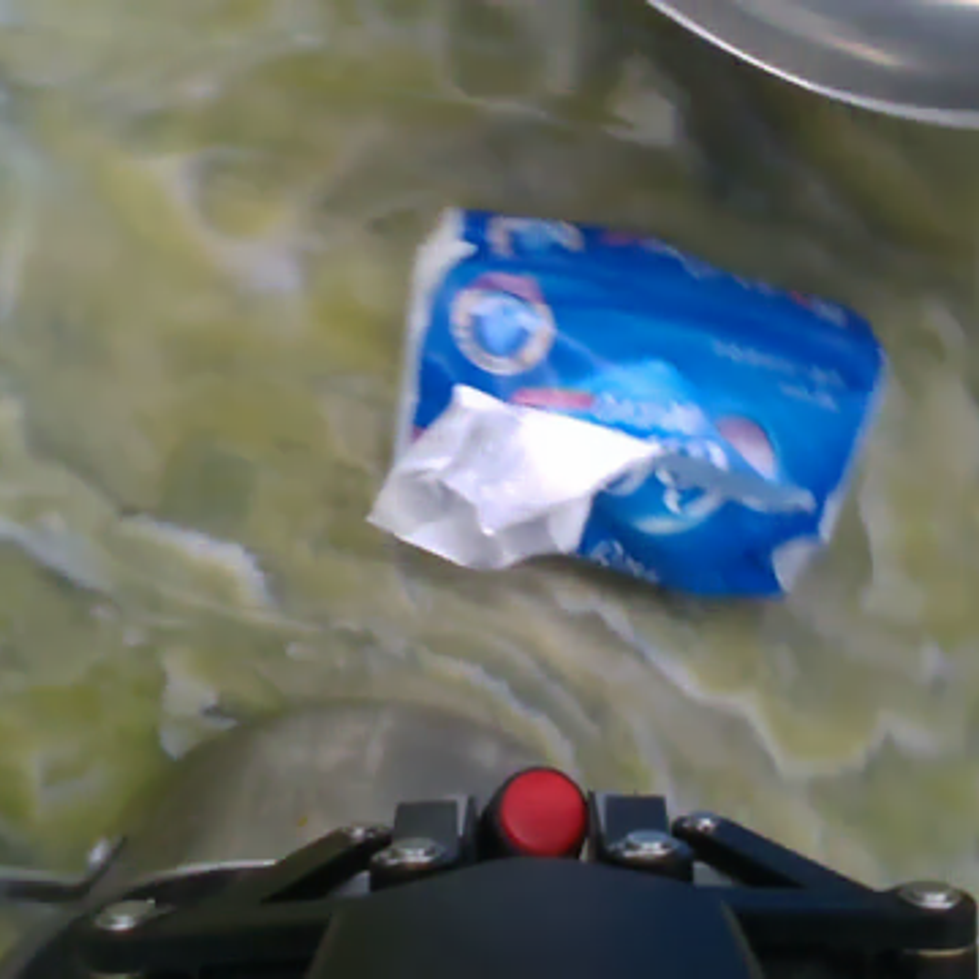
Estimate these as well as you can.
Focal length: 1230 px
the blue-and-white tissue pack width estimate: 14.1 centimetres
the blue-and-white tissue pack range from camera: 38.1 centimetres
